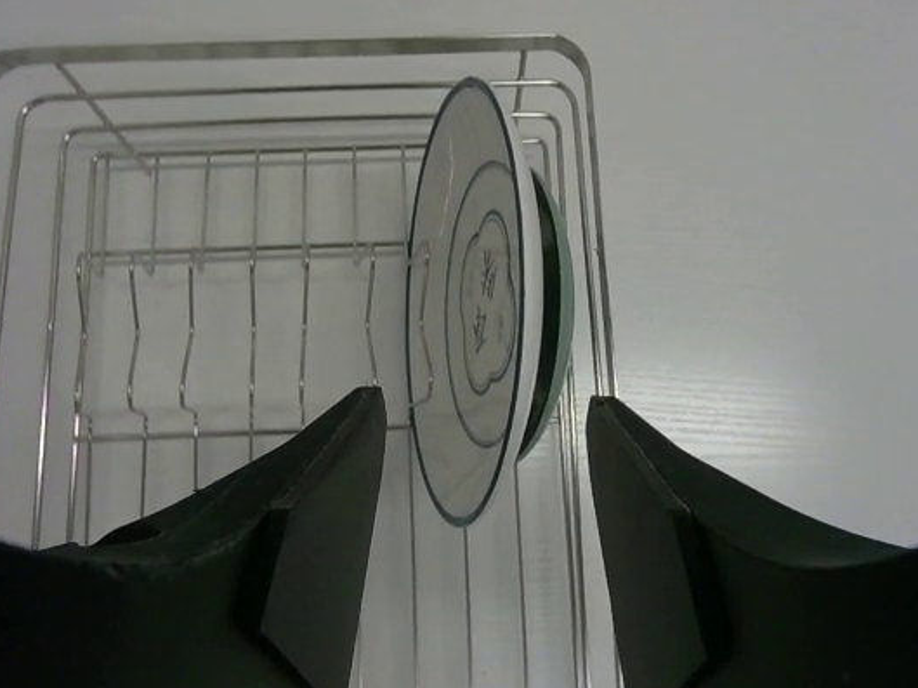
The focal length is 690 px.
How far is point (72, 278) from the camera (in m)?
0.422
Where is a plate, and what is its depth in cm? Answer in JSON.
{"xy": [474, 244], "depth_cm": 32.7}
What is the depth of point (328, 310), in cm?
42.3
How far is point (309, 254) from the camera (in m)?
0.428
